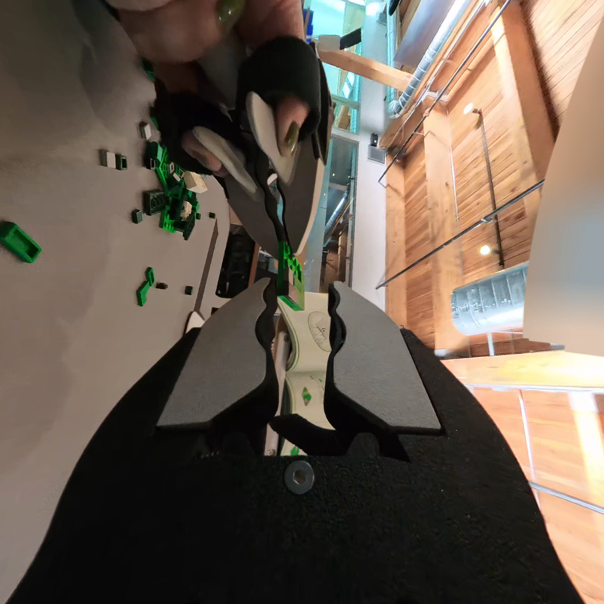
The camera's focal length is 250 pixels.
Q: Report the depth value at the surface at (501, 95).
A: 330 cm.
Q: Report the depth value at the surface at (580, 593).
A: 187 cm.
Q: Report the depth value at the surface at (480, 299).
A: 211 cm.
